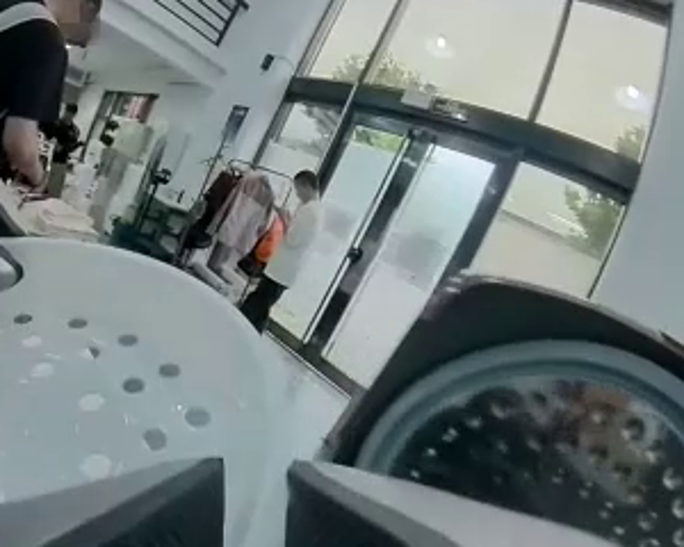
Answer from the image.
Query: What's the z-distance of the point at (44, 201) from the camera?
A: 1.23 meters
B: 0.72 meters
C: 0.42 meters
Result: A
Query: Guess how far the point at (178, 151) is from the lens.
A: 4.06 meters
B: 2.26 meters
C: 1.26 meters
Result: A
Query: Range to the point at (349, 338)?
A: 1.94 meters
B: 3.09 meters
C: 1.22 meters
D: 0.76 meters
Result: B
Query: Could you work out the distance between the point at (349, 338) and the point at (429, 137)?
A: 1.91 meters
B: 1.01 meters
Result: A
